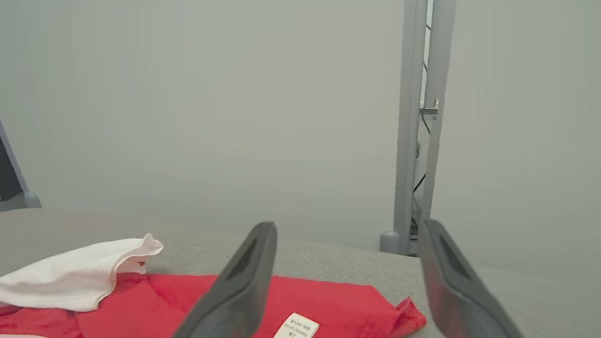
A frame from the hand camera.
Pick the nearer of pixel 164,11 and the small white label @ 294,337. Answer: The nearer one is the small white label @ 294,337.
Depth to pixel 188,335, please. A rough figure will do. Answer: That's 68 mm.
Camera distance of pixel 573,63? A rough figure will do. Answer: 488 mm.
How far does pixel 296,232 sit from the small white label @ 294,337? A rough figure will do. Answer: ~535 mm
